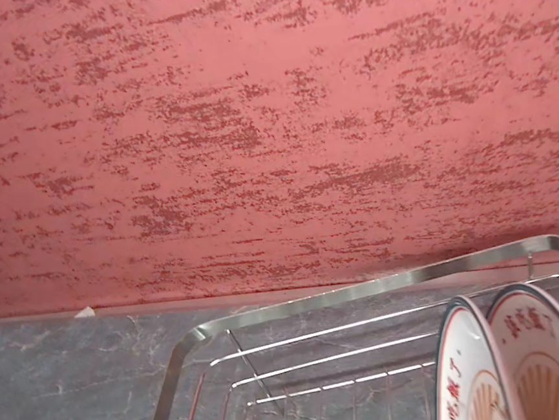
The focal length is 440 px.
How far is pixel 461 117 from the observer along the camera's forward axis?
0.33 meters

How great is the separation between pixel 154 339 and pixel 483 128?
424mm

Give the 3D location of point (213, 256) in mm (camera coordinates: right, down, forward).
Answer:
(-68, 52, 531)

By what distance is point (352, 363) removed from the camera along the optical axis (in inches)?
15.74

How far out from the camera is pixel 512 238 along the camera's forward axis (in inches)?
15.29

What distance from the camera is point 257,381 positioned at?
17.21 inches

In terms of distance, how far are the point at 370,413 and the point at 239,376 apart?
15.0 cm

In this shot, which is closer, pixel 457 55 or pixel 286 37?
pixel 457 55

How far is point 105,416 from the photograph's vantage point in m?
0.50

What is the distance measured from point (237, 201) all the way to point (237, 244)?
0.209 feet

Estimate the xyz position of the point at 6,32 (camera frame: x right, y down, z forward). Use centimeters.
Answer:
(-19.2, -12.0, 40.5)

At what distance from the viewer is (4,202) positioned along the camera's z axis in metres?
0.56

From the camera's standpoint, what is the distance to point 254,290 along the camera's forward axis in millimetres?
559

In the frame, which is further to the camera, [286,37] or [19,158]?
[19,158]

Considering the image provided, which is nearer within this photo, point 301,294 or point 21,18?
point 21,18

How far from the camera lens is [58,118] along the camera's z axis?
1.479 feet

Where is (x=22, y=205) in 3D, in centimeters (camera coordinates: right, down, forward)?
(-25.8, 0.1, 55.4)

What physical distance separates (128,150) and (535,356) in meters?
0.38

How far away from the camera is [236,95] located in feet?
1.24

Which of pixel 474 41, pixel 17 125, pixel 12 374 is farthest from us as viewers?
pixel 12 374

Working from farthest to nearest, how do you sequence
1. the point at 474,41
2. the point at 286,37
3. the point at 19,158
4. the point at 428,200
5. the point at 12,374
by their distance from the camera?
the point at 12,374
the point at 19,158
the point at 428,200
the point at 286,37
the point at 474,41

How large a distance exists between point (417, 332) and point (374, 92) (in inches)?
8.18

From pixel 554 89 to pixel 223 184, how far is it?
11.86 inches
